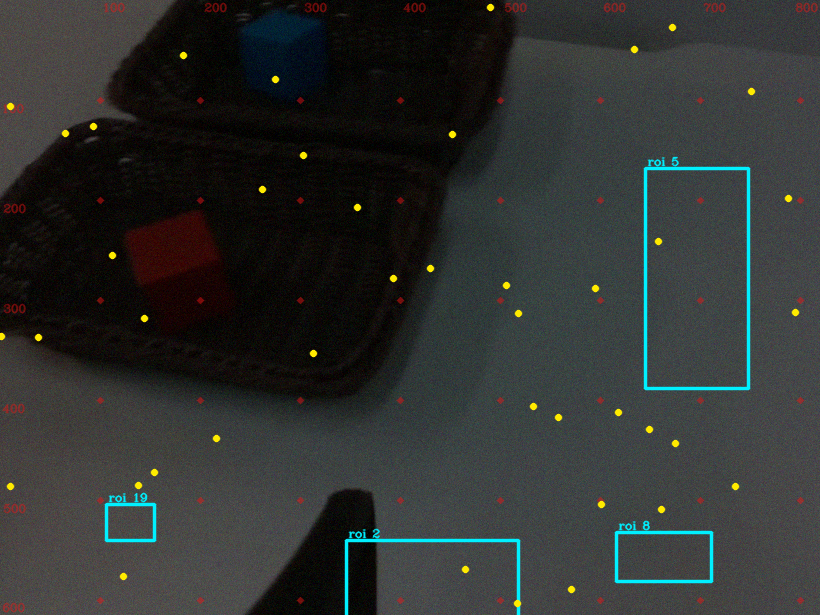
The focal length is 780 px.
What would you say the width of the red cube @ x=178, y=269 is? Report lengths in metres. 0.050 m
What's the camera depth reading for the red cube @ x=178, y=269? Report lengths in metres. 0.471 m
